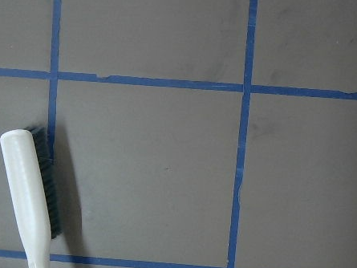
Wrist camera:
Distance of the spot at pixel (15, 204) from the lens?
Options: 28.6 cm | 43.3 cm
43.3 cm
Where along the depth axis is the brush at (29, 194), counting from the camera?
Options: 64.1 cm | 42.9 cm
42.9 cm
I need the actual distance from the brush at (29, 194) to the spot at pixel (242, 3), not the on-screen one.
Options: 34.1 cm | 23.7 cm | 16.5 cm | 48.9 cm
34.1 cm
